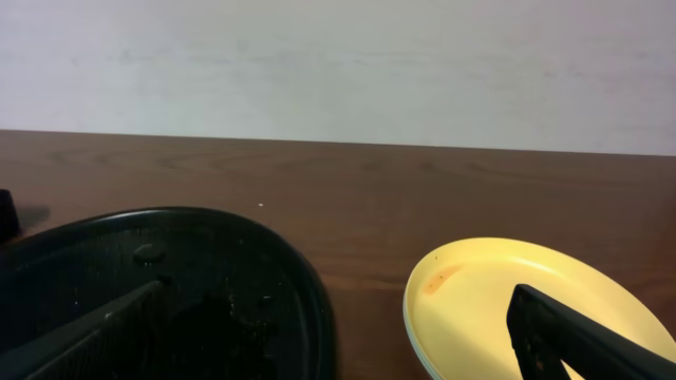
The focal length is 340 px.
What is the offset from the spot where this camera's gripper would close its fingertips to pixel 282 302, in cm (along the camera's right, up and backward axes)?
(-4.5, -6.4, -20.3)

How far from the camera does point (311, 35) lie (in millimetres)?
532

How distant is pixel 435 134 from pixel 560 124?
20.7 cm

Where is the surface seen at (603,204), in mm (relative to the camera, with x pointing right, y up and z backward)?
(350, -21, -442)

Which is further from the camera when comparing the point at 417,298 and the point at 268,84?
the point at 268,84

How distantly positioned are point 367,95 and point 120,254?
16.46 inches

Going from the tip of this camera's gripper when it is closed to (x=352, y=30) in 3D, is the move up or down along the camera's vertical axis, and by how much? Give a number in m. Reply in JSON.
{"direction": "up", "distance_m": 0.278}

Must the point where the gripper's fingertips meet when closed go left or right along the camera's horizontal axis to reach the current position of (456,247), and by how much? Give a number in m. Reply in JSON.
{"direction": "right", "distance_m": 0.118}

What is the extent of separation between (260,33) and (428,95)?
0.288 metres

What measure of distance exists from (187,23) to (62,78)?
26.7cm

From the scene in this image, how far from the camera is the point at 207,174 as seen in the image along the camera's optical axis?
0.504 meters

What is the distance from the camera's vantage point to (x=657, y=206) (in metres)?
0.440

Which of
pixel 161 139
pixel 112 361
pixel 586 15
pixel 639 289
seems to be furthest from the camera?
pixel 161 139

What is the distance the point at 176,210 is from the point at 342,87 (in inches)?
12.87

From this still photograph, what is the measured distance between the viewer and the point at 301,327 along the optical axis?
276 mm

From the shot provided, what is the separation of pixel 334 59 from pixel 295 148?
0.157 metres

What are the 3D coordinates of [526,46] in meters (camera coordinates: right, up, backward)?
(0.294, 0.217, -0.521)

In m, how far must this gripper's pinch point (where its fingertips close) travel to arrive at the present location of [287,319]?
0.205

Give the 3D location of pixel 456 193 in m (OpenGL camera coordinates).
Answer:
(0.165, -0.007, -0.463)

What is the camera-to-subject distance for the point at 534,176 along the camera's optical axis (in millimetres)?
506

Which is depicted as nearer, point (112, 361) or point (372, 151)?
point (112, 361)

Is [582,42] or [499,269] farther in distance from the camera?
[582,42]

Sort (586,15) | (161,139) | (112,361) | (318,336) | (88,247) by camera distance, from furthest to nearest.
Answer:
(161,139), (586,15), (88,247), (318,336), (112,361)

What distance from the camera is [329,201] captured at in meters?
0.444

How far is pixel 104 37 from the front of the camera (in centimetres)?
56.3

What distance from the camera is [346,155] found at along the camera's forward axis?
1.841 ft

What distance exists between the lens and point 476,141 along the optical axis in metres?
0.601
